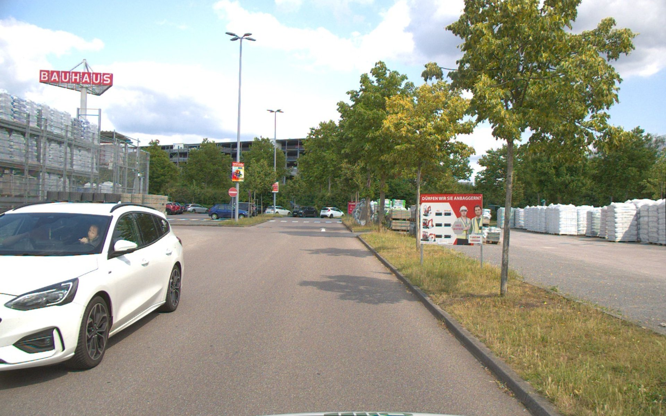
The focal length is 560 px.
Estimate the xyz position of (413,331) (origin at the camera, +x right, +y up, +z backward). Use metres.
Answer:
(0.92, -1.48, -6.85)

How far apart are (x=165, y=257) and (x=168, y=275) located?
0.29 m

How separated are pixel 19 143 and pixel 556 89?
18.8 m

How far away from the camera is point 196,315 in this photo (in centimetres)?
773

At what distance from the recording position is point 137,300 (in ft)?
20.6

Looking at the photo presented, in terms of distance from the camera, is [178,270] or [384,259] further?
[384,259]

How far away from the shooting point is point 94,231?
7.97 meters

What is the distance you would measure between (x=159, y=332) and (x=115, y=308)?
1.26m

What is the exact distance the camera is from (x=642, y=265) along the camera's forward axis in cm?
1671

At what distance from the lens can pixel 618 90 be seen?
8.11 m

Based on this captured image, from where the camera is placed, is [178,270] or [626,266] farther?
[626,266]

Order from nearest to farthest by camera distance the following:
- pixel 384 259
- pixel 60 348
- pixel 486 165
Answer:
1. pixel 60 348
2. pixel 384 259
3. pixel 486 165

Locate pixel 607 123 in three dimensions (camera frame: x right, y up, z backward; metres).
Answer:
(3.40, 0.98, -7.07)

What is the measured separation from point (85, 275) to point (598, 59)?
6.73 metres

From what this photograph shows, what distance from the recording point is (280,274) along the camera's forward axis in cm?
1239

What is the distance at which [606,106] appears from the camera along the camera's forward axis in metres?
7.52

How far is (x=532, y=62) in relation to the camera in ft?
25.9

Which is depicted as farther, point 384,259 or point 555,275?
point 384,259

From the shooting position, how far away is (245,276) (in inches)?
467

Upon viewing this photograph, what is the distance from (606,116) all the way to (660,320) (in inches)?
103

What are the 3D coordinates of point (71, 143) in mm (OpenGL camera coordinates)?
(-10577, 2334, -22237)

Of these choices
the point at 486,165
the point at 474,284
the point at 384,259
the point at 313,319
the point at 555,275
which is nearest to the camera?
the point at 313,319

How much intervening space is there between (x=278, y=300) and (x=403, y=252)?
8144 millimetres
